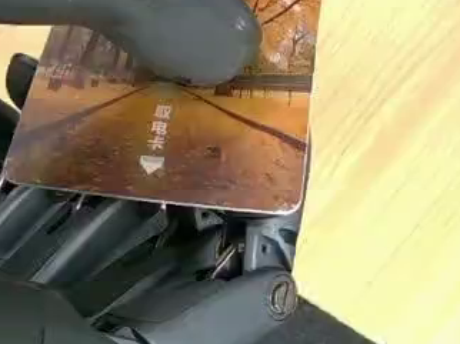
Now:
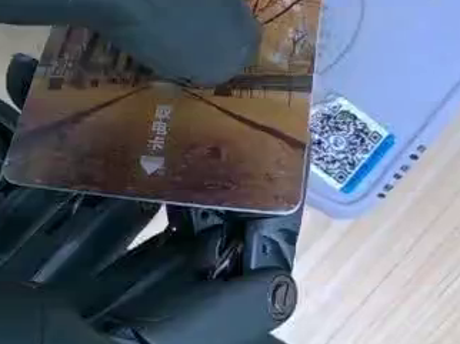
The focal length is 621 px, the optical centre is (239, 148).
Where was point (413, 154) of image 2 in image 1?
hidden
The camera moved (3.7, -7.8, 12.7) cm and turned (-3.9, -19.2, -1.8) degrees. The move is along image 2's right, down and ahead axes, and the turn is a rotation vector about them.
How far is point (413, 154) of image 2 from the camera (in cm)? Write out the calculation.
Match in image 1: hidden, so can't triangulate
Estimated depth: about 18.3 cm
